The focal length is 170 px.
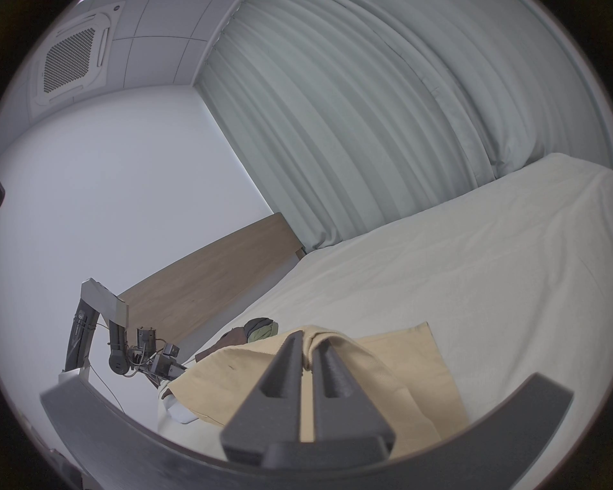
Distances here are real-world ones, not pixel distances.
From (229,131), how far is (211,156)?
33.0 cm

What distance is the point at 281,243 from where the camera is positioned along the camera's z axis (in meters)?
1.403

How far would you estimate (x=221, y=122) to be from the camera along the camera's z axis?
4.395 ft

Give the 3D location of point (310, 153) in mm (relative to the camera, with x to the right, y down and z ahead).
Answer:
(30, -674, 1131)

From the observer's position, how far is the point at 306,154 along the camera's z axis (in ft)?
3.738

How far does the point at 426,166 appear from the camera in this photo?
772mm

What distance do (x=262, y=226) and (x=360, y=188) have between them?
0.812 m

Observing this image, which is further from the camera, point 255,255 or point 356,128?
point 255,255

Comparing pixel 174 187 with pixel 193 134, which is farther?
pixel 193 134

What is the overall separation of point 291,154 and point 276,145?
18.2 cm

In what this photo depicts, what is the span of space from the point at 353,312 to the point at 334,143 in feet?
3.362

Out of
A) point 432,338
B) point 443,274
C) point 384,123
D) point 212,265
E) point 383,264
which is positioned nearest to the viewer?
point 432,338

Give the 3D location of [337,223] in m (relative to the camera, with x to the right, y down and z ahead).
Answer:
(0.235, -0.161, 1.264)

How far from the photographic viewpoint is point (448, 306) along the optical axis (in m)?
0.256

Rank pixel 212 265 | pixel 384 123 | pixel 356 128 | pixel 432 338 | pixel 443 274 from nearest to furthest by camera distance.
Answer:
pixel 432 338, pixel 443 274, pixel 384 123, pixel 356 128, pixel 212 265

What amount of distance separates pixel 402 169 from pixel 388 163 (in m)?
0.089

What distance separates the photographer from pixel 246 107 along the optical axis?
1.176 meters

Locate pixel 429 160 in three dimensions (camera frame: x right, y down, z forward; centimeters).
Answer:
(69.4, -48.1, 75.0)

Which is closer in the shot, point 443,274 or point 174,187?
point 443,274

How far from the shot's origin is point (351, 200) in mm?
1101

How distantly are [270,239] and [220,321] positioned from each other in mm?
726

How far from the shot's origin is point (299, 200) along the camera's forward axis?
4.356 feet

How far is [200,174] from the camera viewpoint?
3.838 feet
